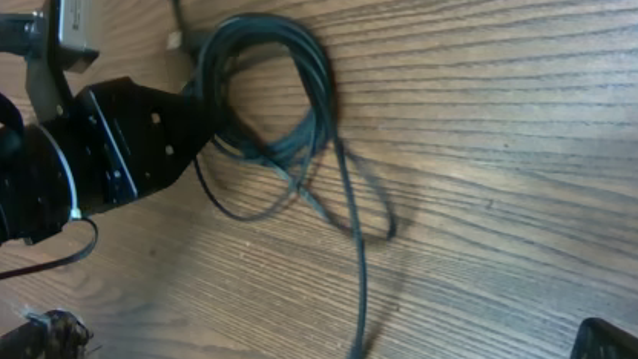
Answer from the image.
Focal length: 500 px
Operator: Distance from the spot at (120, 141) to the spot at (95, 204) in centimetres? Reply in plain English.
Robot: About 4.1cm, straight-line.
Operator: Distance from the spot at (63, 278) to the spot at (9, 287) in centimetres? Reply in plain English.
Robot: About 12.2cm, straight-line.
Operator: Distance from the spot at (158, 335) to the spot at (612, 49) in centimetres? Reply in plain English.
Robot: About 40.4cm, straight-line.
Operator: What is the depth value of the spot at (325, 152) in centimetres? Reply in plain English.
Robot: About 32.7cm.
Operator: quick q: the spot at (158, 335) farther from cam than the spot at (63, 278)?
Robot: No
Operator: Give me the depth of the spot at (612, 49). In centimetres, please. Reply in plain English.
Robot: Approximately 23.0cm.
Operator: Distance of the spot at (9, 287) from the lens in centimetres? Reply in plain English.
Robot: 59.6cm or so.
Operator: How far off is the spot at (95, 204) from whoever took this picture in centimetres? Reply in plain English.
Robot: The depth is 28.3cm.
